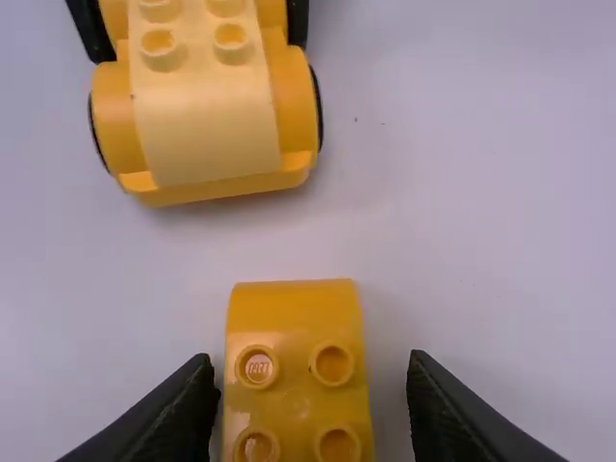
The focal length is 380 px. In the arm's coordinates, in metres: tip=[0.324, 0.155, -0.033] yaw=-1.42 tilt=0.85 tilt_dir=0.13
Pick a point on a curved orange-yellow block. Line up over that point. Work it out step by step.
Curved orange-yellow block: pixel (296, 386)
Spot straight below the gripper: (311, 373)
Gap right in the picture ≈ -0.004 m
Gap up in the picture ≈ -0.004 m
Picture right, in the arm's axes = (cos(yaw), sin(yaw)) = (cos(-1.42), sin(-1.42)) = (0.150, -0.989)
Picture up, in the arm's axes = (-sin(yaw), cos(yaw)) = (0.989, 0.150)
Move = gap right * picture right + gap up * picture up = -0.004 * (0.150, -0.989) + (-0.004) * (0.989, 0.150) = (-0.005, 0.003) m
Target = tip + move = (0.324, 0.155) + (-0.005, 0.003) = (0.319, 0.158) m
Distance to move = sqrt((-0.005)^2 + 0.003^2) = 0.006 m
Already lined up (within 0.02 m)? 0.006 < 0.02, so yes
